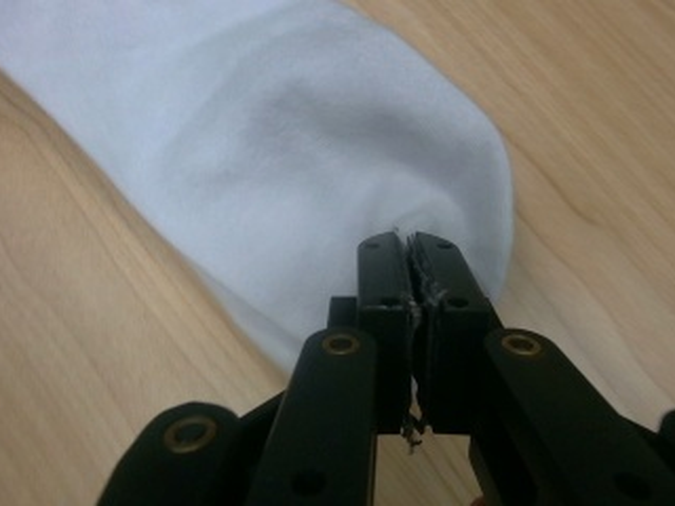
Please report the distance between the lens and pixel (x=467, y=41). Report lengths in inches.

Close to 5.9 in.

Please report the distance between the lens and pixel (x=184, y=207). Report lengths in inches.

Close to 5.1 in.

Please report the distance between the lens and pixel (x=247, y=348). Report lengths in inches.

Close to 5.0 in.

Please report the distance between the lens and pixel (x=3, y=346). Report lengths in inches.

Close to 4.9 in.

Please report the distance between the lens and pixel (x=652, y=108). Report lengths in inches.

Close to 5.8 in.

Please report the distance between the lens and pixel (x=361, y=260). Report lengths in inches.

Close to 3.7 in.

